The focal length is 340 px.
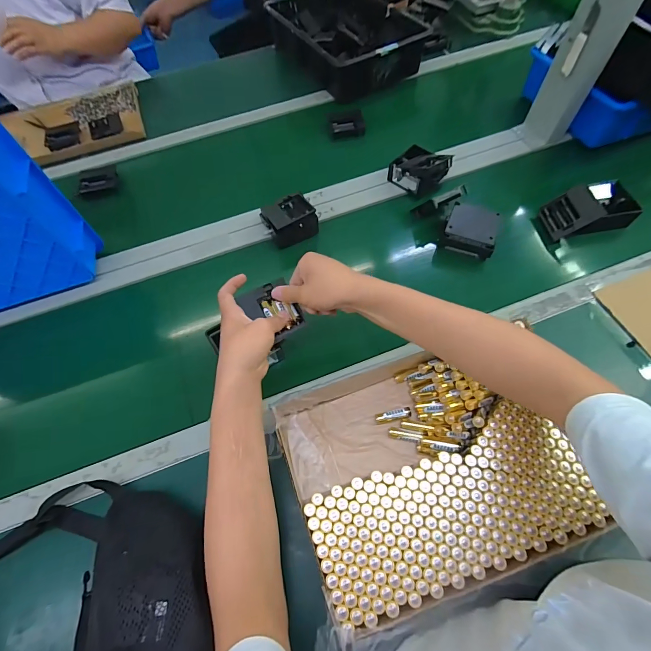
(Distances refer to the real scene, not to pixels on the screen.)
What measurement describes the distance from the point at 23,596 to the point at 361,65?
1156mm

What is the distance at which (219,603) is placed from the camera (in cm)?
33.0

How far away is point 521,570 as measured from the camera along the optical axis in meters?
0.365

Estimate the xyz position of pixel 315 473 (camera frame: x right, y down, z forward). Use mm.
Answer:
(-14, 198, 452)

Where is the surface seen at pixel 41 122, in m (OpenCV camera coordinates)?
(-0.769, -0.549, 0.909)

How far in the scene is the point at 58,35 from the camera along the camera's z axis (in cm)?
84.7

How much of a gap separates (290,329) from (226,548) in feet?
0.852

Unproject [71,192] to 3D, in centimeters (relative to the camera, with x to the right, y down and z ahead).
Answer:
(-56.1, -29.3, 74.0)

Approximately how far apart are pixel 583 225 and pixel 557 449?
39.6cm

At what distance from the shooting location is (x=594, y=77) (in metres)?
0.660

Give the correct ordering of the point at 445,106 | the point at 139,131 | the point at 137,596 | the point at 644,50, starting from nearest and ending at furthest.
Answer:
the point at 137,596 < the point at 644,50 < the point at 139,131 < the point at 445,106

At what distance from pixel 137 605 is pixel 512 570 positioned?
387mm

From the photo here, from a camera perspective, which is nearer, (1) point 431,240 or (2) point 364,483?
(2) point 364,483

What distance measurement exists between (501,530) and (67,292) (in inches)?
29.71

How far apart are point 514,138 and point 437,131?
823mm

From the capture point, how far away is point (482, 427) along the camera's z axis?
1.430ft

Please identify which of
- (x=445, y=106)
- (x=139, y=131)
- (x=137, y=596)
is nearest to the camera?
(x=137, y=596)

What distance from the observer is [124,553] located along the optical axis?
0.350 meters

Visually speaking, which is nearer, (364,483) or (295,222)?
(364,483)

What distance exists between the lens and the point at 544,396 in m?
0.360

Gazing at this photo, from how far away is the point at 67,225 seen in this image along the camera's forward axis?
54.4 cm

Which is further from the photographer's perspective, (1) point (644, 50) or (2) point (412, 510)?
(1) point (644, 50)

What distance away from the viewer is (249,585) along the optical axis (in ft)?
1.102
